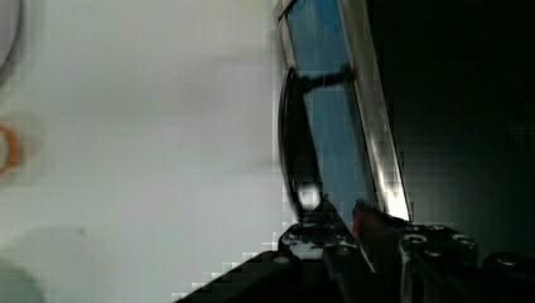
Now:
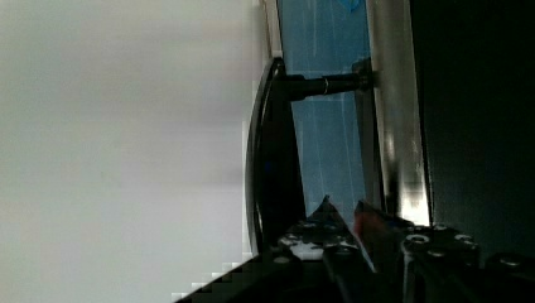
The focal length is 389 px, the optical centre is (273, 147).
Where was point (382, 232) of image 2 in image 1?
on the gripper
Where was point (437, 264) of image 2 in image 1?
on the gripper
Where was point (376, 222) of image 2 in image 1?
on the gripper
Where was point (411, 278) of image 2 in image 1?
on the gripper
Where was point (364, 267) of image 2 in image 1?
on the gripper
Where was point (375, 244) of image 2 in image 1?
on the gripper
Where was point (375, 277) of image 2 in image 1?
on the gripper
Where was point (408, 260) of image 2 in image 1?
on the gripper
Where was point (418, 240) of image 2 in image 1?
on the gripper
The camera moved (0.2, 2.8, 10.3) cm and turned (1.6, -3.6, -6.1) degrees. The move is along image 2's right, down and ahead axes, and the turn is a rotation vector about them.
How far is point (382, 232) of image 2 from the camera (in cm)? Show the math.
In image 1: it moves with the camera, so can't triangulate
Depth by eye ≈ 13.4 cm
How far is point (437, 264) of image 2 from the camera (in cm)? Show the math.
In image 1: it moves with the camera, so can't triangulate
Depth by eye ≈ 10.3 cm
